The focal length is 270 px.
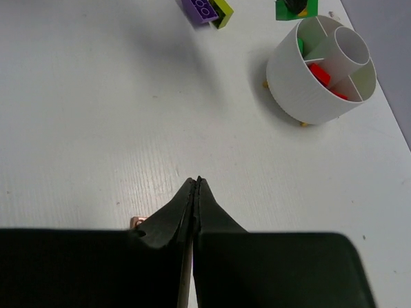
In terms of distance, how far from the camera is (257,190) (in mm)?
366

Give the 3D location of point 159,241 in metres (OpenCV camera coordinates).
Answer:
(-0.012, 0.022, 0.069)

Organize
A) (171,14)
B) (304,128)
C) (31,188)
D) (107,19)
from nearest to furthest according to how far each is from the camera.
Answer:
(31,188) → (107,19) → (171,14) → (304,128)

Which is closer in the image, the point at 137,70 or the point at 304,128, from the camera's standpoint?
the point at 137,70

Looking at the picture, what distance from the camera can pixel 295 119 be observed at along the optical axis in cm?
43.8

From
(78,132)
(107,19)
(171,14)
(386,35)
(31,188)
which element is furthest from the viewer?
(386,35)

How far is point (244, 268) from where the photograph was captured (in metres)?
0.03

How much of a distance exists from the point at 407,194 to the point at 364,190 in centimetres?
11.0

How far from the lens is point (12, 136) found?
27.5cm

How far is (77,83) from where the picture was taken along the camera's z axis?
32.0cm

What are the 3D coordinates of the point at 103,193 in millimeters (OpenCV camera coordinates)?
(-110, 42, 291)

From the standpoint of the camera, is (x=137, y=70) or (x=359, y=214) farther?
(x=359, y=214)

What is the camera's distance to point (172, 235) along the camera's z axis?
0.07 metres

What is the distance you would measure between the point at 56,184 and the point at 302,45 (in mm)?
384

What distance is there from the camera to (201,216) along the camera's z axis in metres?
0.09

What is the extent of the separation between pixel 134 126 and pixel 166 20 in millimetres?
186

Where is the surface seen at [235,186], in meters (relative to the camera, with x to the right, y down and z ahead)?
(0.040, 0.043, 0.355)

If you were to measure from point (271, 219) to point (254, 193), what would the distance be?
4.2cm

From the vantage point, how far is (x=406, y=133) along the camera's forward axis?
0.54 metres

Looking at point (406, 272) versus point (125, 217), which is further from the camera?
point (406, 272)

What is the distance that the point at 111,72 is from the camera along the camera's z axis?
34.2 cm

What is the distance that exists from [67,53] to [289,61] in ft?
0.93

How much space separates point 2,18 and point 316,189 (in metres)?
0.46
